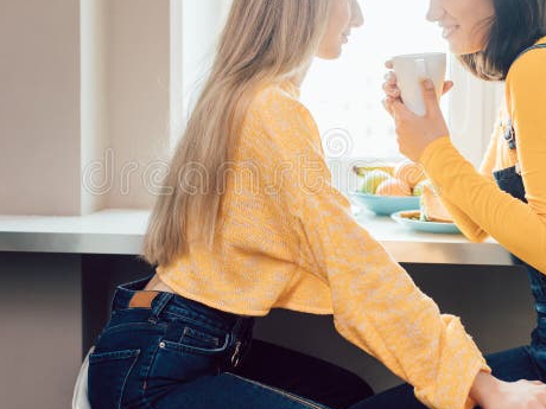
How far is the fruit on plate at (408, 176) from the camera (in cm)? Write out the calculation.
Edges: (399, 165), (418, 185)
Actual size: about 5.7 cm
Size in pixels = sqrt((418 - 399)^2 + (185 - 165)^2) = 28 px
Focal length: about 690 px
Distance from the camera = focal length * actual size / size in pixels = 690 * 5.7 / 28 = 140.5 cm
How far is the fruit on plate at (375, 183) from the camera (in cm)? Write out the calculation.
Edges: (383, 170), (363, 193)
Actual size: about 6.2 cm
Size in pixels = sqrt((383 - 363)^2 + (193 - 170)^2) = 30 px
Distance from the camera = focal length * actual size / size in pixels = 690 * 6.2 / 30 = 142.6 cm
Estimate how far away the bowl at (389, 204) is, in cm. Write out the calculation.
Edges: (352, 199), (420, 204)
Actual size: about 13.7 cm
Size in pixels = sqrt((420 - 352)^2 + (204 - 199)^2) = 68 px
Distance from the camera = focal length * actual size / size in pixels = 690 * 13.7 / 68 = 139.0 cm
